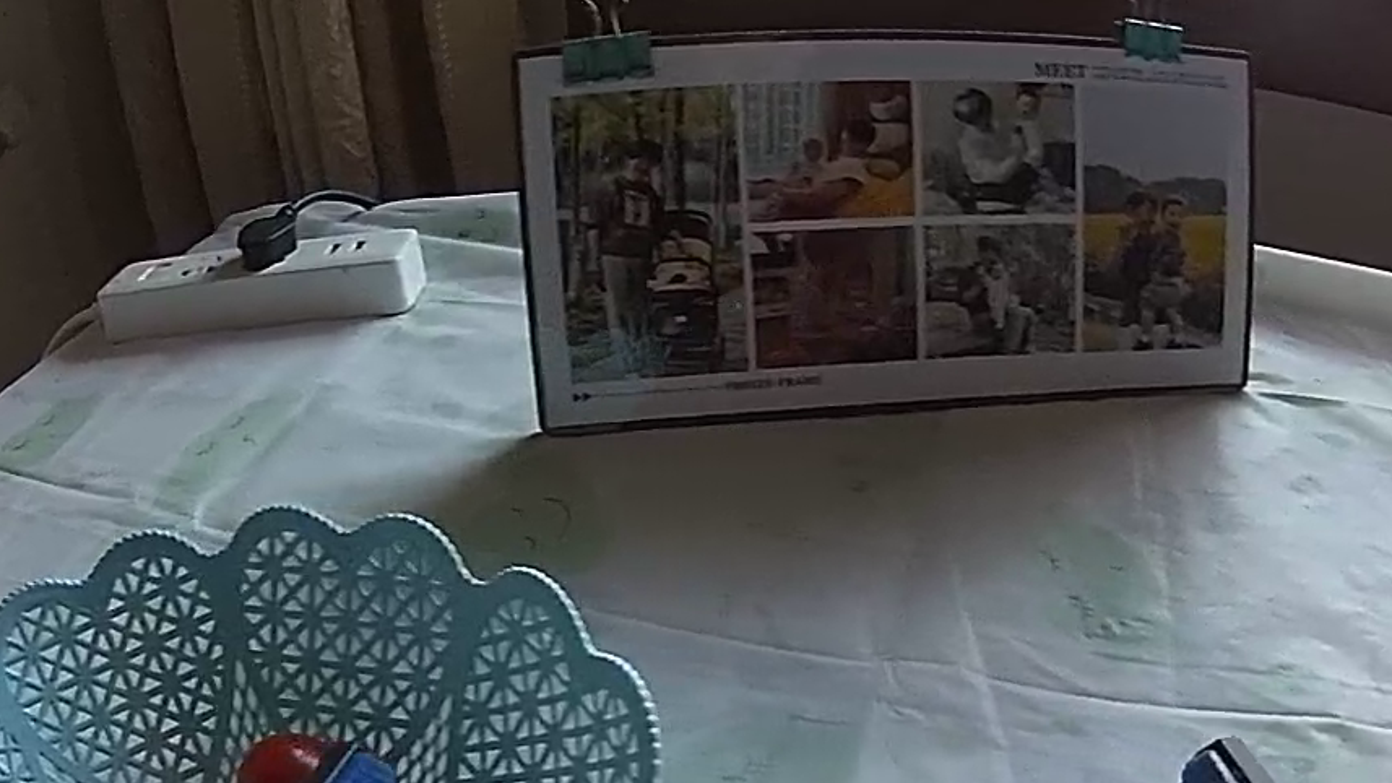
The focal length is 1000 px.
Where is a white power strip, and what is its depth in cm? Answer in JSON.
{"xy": [351, 273], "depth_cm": 45.1}
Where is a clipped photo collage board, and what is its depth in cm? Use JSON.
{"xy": [757, 229], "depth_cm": 35.7}
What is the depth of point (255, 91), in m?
0.690
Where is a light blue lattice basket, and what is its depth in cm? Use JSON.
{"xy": [108, 713], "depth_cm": 22.1}
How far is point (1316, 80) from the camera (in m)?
0.651
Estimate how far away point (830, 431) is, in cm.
37.5
